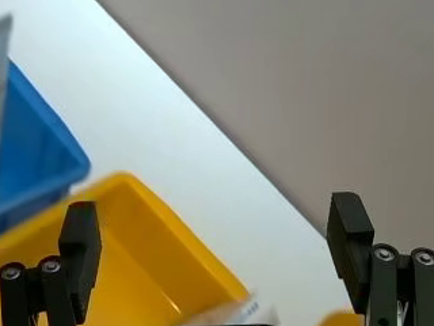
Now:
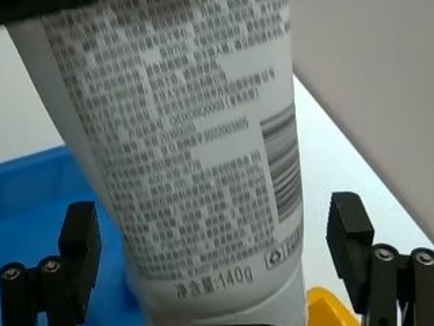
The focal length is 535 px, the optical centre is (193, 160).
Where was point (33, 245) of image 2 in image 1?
out of view
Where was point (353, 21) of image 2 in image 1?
out of view
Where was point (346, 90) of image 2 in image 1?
[149, 16]
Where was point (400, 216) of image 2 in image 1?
[202, 123]
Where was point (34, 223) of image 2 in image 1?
out of view
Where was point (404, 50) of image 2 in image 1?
out of view
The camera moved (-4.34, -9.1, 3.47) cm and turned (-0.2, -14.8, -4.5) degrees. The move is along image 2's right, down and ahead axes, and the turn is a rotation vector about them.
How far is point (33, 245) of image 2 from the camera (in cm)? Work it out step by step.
Match in image 1: out of view, so can't triangulate
Estimated depth ≈ 43.7 cm
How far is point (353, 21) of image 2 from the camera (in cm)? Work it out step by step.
Match in image 1: out of view, so can't triangulate
Estimated depth ≈ 53.3 cm
